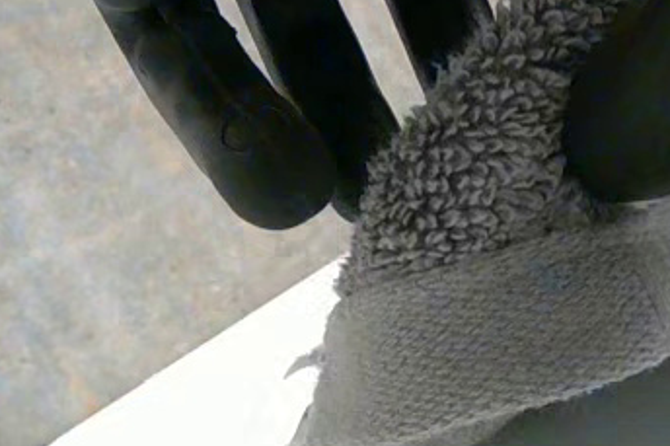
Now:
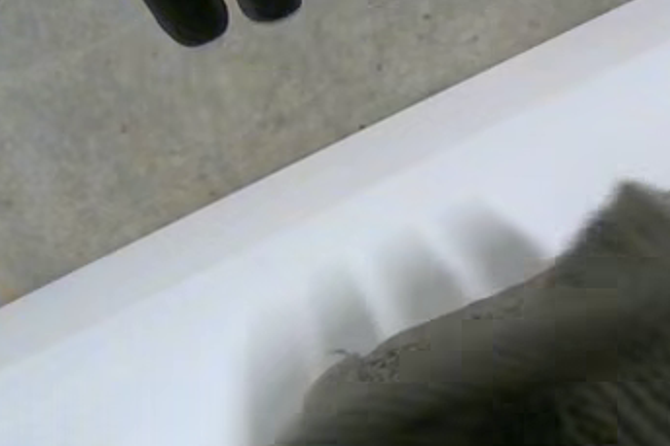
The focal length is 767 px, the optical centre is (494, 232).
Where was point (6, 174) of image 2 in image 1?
[86, 314]
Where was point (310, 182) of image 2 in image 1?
[320, 294]
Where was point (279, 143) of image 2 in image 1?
[291, 265]
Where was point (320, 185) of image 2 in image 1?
[328, 297]
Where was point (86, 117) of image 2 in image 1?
[143, 264]
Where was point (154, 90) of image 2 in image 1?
[193, 237]
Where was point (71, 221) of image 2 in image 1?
[136, 345]
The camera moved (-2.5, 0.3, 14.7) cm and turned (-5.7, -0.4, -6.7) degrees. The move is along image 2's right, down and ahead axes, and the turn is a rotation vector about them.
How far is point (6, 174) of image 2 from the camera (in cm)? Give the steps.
Match in image 1: (86, 314)
Lens distortion: small
Corrected for the turn = (86, 314) rotated by (5.7, 0.4, 6.7) degrees = (92, 190)
Parallax in x = 92 - 6 = 86 px
Pixels from centre = 92 - 494 = -402 px
Depth = (focal length * move right - pixels from centre * move ahead) / parallax = (767 * (-2.5) - (-402) * 14.7) / 86 = (-1917.5 - (-5909.4)) / 86 = 3991.9 / 86 = 46.4 cm
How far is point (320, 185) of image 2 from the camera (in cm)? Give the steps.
Match in image 1: (328, 297)
Lens distortion: small
Corrected for the turn = (328, 297) rotated by (5.7, 0.4, 6.7) degrees = (332, 201)
Parallax in y = 201 - 185 = 16 px
Pixels from centre = 201 - 232 = -31 px
Depth = (focal length * move down - pixels from centre * move ahead) / parallax = (767 * 0.3 - (-31) * 14.7) / 16 = (230.1 - (-455.7)) / 16 = 685.8 / 16 = 42.9 cm
